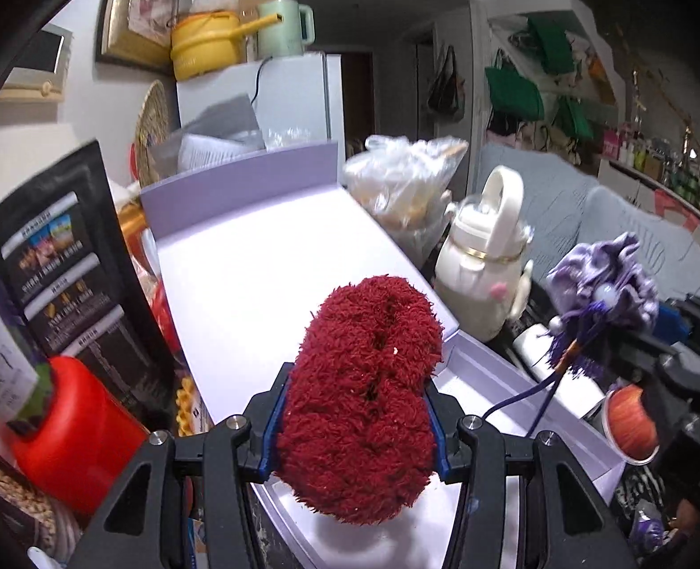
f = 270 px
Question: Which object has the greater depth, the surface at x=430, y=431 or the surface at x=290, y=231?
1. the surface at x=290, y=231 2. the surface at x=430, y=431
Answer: 1

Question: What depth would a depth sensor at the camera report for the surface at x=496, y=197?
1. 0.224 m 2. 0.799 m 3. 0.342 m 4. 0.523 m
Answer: 1

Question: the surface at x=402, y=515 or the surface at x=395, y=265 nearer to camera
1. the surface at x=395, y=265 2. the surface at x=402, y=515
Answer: 2

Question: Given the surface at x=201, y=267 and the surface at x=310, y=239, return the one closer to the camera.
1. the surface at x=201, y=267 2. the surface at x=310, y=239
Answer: 1

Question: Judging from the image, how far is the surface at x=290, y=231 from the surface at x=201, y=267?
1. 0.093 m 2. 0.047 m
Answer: 1

